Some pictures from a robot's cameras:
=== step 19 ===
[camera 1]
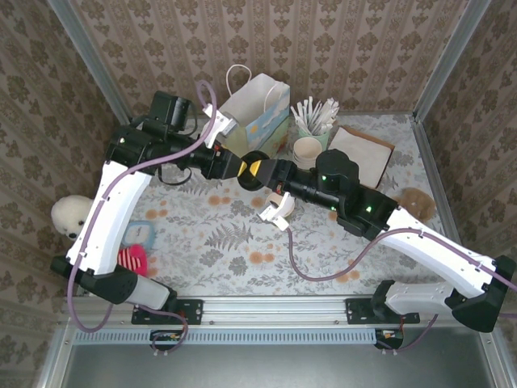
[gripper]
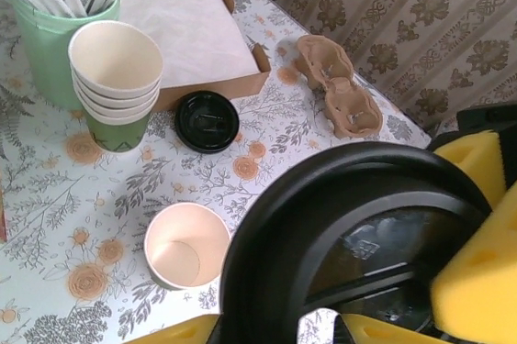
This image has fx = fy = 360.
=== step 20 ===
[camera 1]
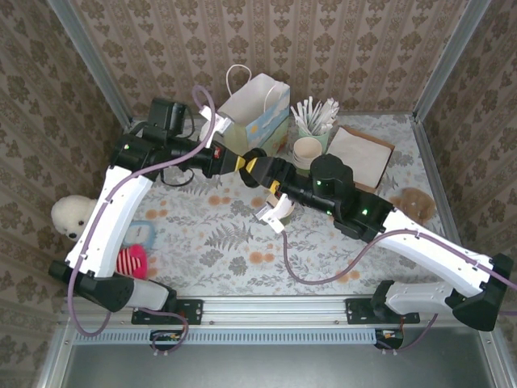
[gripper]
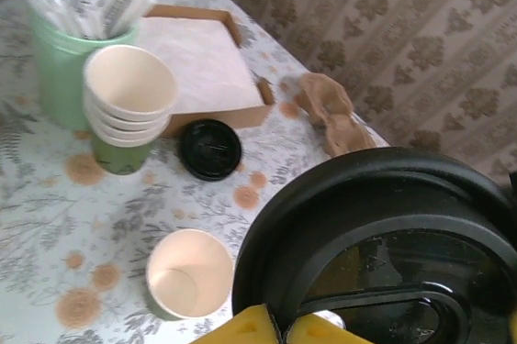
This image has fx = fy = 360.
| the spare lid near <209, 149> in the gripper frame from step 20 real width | 9.2 cm. |
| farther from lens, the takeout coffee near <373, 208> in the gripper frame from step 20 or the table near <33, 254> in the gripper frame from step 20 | The table. |
